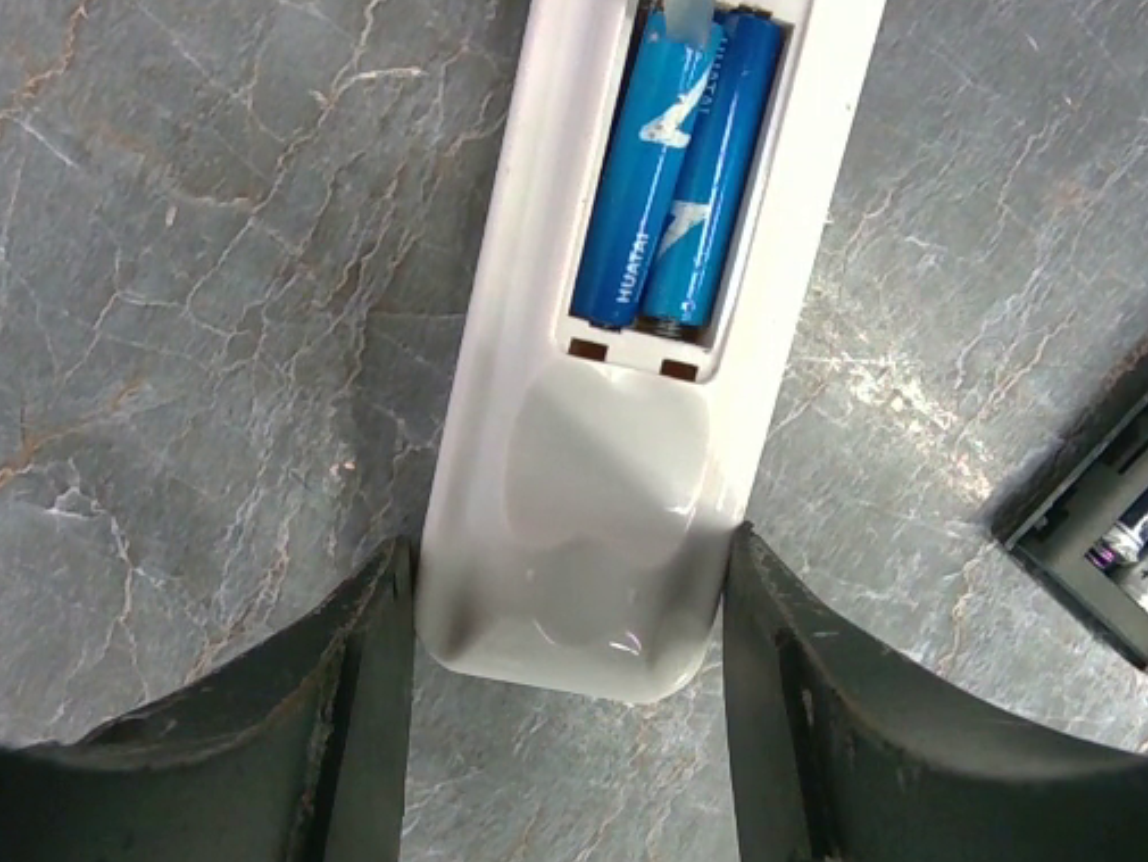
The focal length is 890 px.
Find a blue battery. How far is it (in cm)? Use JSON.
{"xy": [669, 78], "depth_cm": 12.2}
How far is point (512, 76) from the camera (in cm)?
13.8
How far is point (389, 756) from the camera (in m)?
0.119
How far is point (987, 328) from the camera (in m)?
0.153
